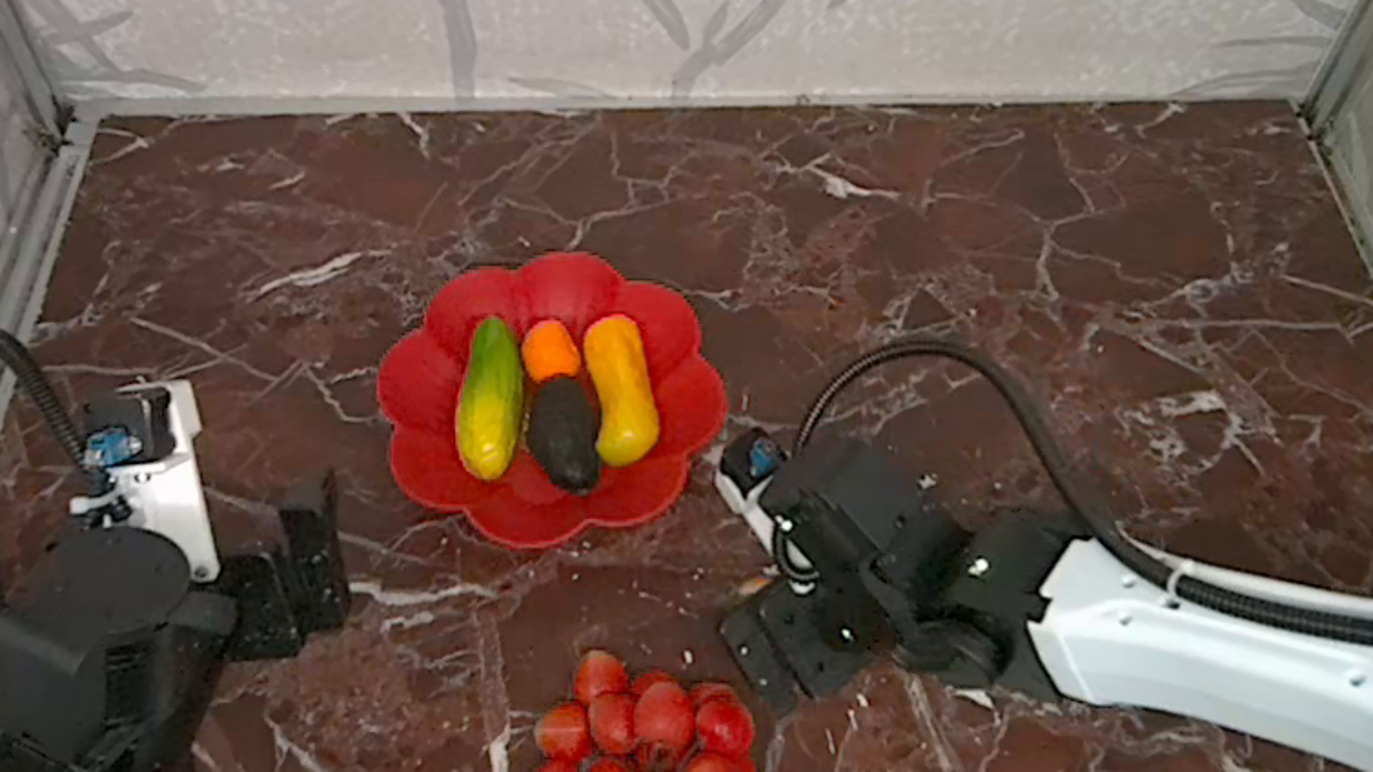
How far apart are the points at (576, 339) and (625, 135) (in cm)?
25.4
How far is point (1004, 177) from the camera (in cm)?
119.3
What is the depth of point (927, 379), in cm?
105.6
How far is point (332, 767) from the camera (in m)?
0.863
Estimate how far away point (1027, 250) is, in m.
1.139
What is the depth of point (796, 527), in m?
0.685
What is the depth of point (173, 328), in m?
1.082
